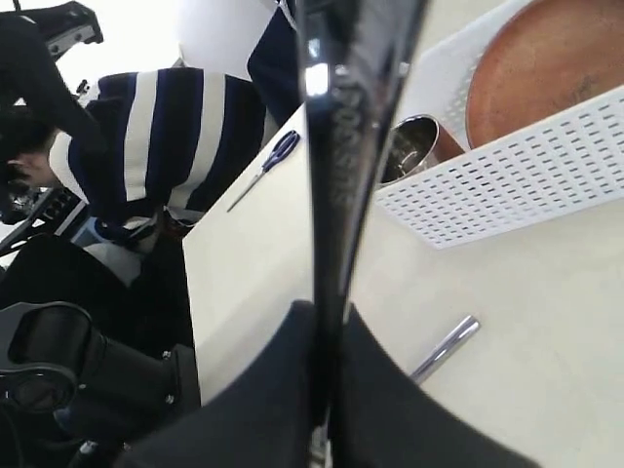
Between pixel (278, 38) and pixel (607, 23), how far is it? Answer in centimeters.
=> 81.9 centimeters.
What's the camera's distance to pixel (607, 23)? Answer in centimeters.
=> 32.0 centimeters.
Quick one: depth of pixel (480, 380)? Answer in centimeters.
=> 30.6 centimeters.
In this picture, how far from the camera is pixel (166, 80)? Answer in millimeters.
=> 1174 millimeters.
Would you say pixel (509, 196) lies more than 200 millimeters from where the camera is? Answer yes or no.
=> Yes.
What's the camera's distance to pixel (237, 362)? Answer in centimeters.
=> 51.1 centimeters.
